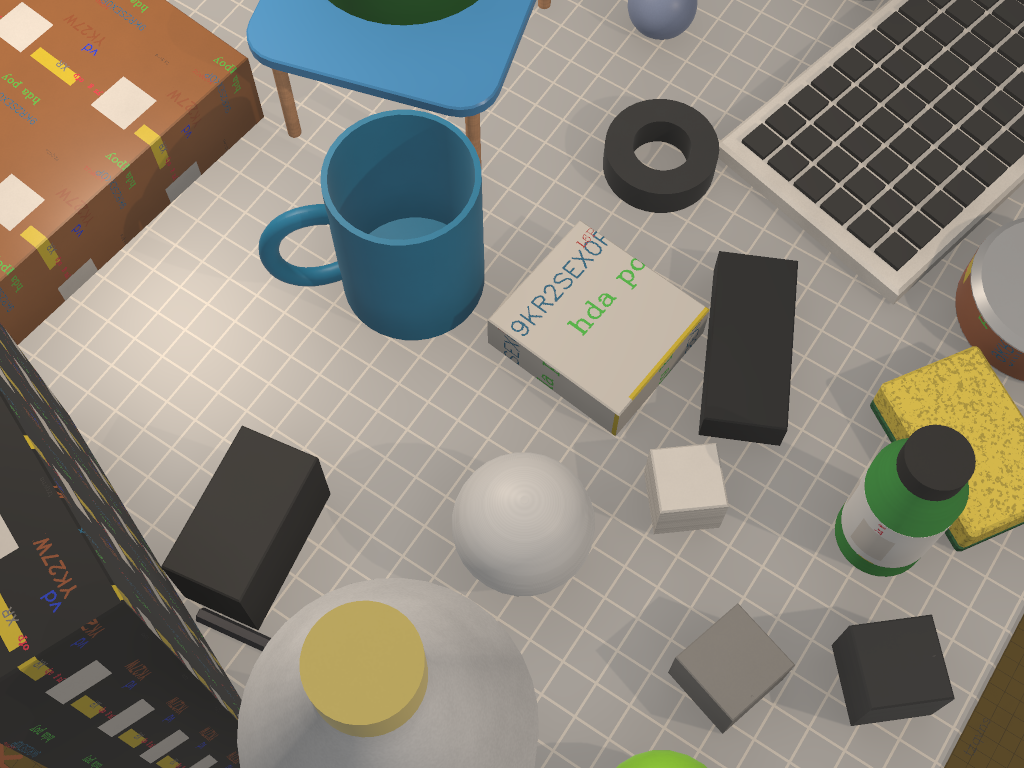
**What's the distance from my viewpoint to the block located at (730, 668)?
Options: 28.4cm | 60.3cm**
60.3cm

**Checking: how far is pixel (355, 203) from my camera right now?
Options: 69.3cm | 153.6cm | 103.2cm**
69.3cm

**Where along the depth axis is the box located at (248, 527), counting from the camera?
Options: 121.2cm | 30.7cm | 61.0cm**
61.0cm

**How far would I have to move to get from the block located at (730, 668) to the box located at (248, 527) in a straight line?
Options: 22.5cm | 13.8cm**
22.5cm

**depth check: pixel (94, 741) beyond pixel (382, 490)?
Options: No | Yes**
No

